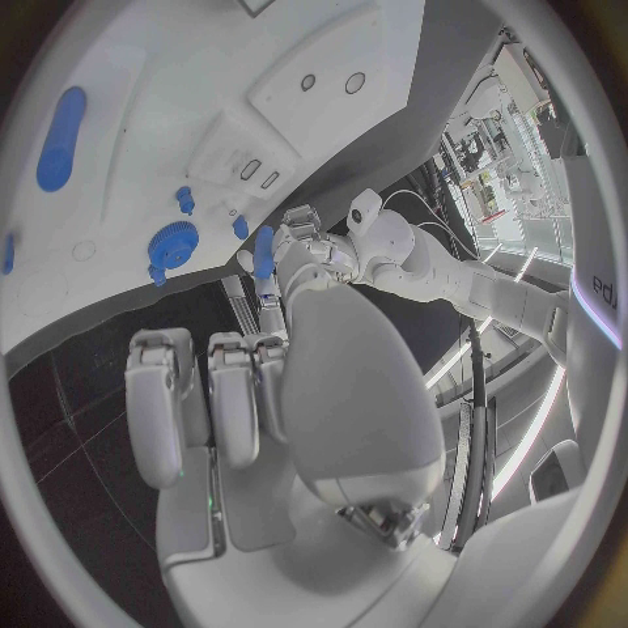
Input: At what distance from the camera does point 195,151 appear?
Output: 0.098 meters
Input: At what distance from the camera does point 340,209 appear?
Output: 0.512 meters
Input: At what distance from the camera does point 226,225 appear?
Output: 0.227 meters
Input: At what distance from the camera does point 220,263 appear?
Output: 0.328 meters
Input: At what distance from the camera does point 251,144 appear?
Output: 0.123 meters
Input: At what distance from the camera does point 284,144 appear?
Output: 0.150 meters
